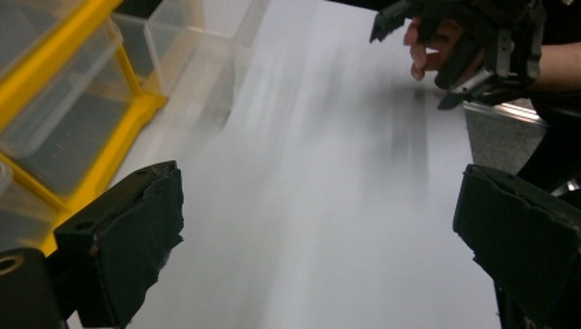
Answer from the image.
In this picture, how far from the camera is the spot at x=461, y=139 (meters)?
0.34 meters

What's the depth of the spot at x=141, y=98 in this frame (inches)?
11 inches

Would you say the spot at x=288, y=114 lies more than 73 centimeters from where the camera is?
No

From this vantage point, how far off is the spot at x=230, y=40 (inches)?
9 inches

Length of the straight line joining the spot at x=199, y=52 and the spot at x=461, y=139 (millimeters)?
292 millimeters

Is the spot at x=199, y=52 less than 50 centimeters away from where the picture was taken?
Yes

